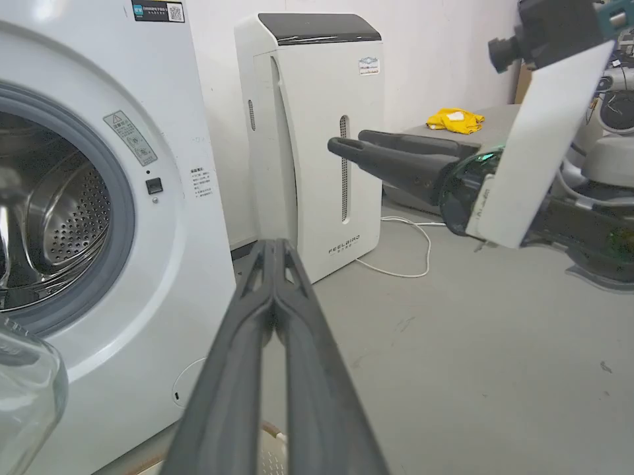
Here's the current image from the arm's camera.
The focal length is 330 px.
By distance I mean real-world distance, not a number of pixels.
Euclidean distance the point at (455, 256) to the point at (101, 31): 112.8 centimeters.
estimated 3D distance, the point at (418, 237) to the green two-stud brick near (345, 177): Green two-stud brick not visible.
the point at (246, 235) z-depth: 119.7 centimeters.
